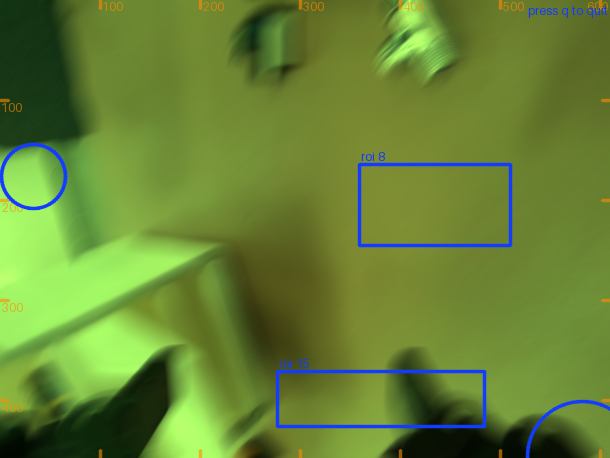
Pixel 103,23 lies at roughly 53cm from the camera.
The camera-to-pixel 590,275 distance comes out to 22cm.
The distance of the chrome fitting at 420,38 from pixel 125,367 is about 33cm.
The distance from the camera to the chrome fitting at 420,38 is 22cm.
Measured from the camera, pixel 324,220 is 36cm away.
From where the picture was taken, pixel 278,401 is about 56cm away.
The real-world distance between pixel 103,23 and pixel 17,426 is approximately 60cm.
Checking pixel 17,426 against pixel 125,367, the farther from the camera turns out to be pixel 125,367.
